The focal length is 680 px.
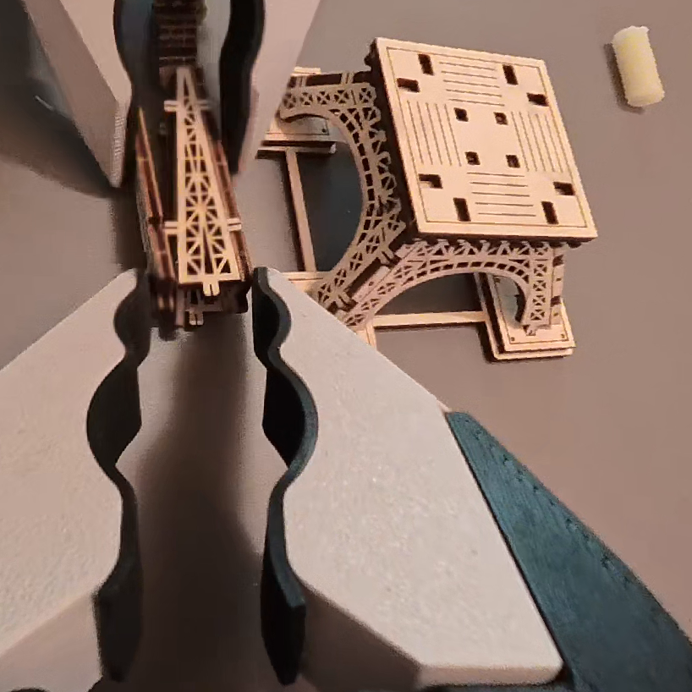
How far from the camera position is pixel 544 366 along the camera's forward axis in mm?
198

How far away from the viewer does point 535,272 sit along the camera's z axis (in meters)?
0.175

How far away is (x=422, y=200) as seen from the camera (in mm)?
145

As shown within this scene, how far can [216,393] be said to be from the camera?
0.153m

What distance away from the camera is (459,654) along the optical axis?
68 millimetres

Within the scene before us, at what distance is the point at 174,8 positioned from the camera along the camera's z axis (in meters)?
0.163

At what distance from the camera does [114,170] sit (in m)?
0.148
